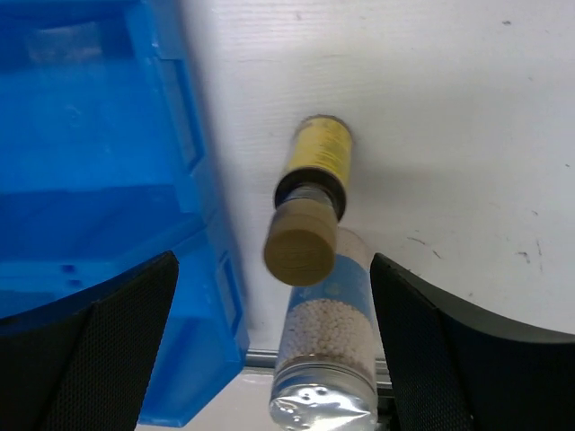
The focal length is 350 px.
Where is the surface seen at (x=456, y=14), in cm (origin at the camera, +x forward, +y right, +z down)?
(21.3, 10.4, -12.7)

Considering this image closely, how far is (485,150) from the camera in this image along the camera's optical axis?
25.0cm

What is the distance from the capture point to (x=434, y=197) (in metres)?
0.273

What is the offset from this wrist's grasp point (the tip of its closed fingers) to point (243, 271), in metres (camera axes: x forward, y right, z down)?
(0.186, -0.035, 0.032)

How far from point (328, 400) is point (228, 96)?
0.208 m

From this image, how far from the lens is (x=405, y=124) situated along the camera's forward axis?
9.82 inches

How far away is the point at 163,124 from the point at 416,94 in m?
0.168

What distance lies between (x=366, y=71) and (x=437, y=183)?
3.92 inches

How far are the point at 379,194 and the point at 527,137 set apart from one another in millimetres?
108

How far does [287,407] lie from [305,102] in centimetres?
19.5

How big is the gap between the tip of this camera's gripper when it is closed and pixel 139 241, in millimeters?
111

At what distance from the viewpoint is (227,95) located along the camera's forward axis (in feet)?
0.842

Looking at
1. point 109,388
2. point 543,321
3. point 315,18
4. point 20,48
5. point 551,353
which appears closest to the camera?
point 551,353

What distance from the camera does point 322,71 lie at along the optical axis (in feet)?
0.787

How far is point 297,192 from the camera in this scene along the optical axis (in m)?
0.159

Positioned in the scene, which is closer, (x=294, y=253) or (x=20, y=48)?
(x=294, y=253)

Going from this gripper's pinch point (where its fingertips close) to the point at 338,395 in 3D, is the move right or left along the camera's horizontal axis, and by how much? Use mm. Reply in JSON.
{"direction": "right", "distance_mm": 31}

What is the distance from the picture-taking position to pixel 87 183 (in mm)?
307

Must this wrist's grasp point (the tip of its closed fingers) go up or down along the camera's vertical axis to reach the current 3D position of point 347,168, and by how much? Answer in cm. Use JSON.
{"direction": "up", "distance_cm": 4.7}

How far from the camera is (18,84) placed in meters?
0.273

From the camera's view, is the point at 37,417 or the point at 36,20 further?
the point at 36,20

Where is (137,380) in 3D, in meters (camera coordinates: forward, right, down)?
(0.112, -0.048, 0.051)

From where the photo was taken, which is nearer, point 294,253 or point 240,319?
point 294,253

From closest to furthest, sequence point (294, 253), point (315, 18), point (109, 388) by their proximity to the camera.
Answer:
point (109, 388), point (294, 253), point (315, 18)

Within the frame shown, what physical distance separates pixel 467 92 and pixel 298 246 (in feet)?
0.593

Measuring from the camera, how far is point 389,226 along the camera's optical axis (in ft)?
0.954

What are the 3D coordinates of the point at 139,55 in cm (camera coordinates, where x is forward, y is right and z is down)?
(19.8, -8.4, -9.4)
